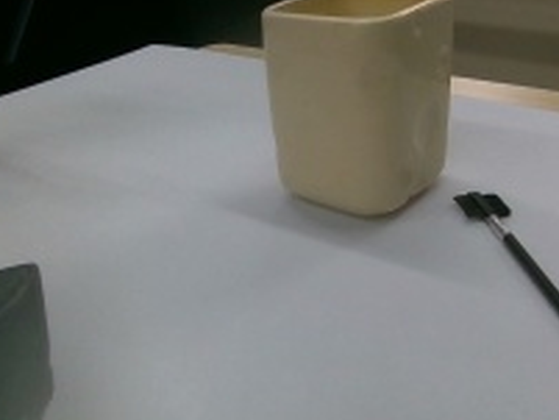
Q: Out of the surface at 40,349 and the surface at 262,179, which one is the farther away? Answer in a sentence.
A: The surface at 262,179 is farther.
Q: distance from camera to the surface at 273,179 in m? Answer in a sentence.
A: I'd estimate 0.399 meters.
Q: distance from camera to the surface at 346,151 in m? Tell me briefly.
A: Around 0.323 meters.
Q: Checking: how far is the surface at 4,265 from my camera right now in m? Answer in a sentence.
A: Its depth is about 0.339 meters.
